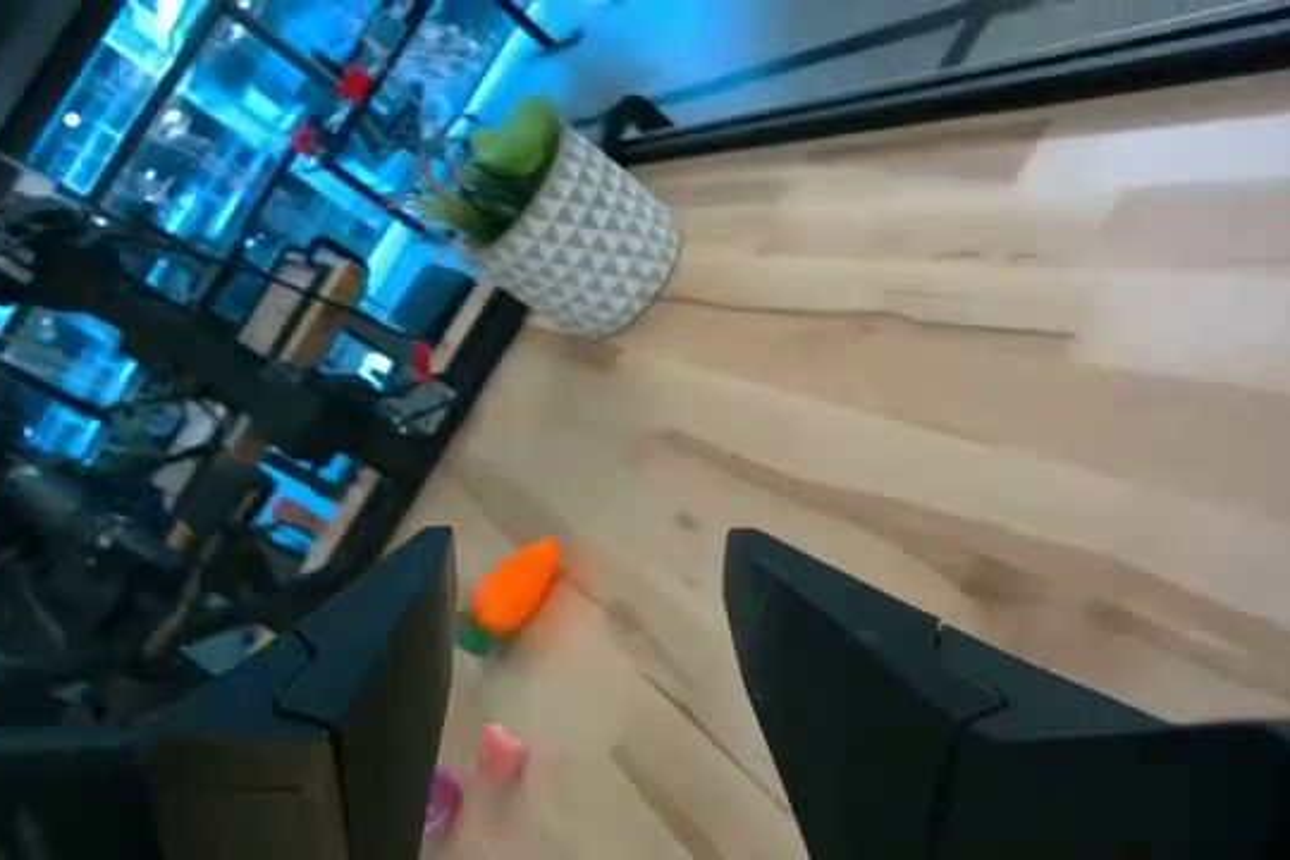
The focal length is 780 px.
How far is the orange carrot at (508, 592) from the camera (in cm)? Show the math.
Actual size ≈ 4.3 cm
Endpoints: (488, 573), (534, 618)
Size in pixels = sqrt((534 - 488)^2 + (618 - 573)^2) = 64 px
Distance = focal length * actual size / size in pixels = 780 * 4.3 / 64 = 52.4 cm
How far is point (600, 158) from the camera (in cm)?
59.1
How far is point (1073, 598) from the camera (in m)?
0.276
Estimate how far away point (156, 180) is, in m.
4.226
